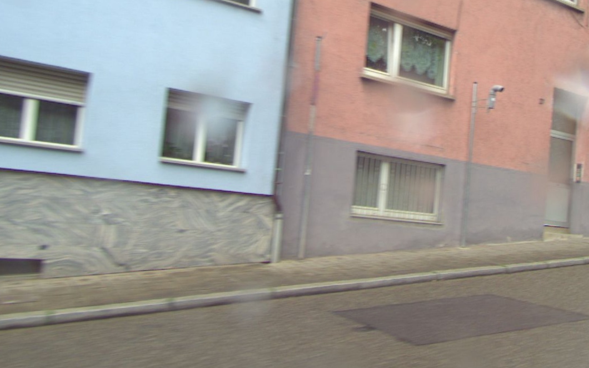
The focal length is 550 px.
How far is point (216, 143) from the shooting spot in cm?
892

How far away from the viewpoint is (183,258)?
828 cm

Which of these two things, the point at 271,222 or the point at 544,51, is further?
the point at 544,51

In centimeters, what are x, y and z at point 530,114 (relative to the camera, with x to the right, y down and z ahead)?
(529, -149, 1199)

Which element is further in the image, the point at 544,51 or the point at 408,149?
the point at 544,51

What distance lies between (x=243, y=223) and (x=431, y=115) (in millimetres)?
4434

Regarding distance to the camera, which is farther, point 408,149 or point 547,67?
point 547,67

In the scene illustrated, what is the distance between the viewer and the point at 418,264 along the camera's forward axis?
8.50 meters

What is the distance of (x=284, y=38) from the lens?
28.9 ft

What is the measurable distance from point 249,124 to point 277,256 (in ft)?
6.87

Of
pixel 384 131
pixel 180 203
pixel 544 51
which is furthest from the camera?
pixel 544 51

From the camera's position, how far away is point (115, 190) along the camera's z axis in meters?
7.81

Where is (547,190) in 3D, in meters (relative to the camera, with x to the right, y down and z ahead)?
(6.03, 0.14, 12.78)

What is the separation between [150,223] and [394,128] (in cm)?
480

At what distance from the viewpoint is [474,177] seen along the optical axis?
11246mm

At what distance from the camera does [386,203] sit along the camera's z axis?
413 inches

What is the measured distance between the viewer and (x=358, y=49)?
9719mm

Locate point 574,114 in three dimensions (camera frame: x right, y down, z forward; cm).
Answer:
(690, -166, 1312)

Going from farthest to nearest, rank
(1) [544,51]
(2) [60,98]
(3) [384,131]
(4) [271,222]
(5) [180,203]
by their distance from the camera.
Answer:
(1) [544,51] > (3) [384,131] > (4) [271,222] > (5) [180,203] > (2) [60,98]

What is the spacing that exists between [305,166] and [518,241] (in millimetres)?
4990

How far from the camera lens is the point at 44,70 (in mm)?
7488

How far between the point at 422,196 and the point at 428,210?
0.93 ft

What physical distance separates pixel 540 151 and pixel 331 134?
5621mm
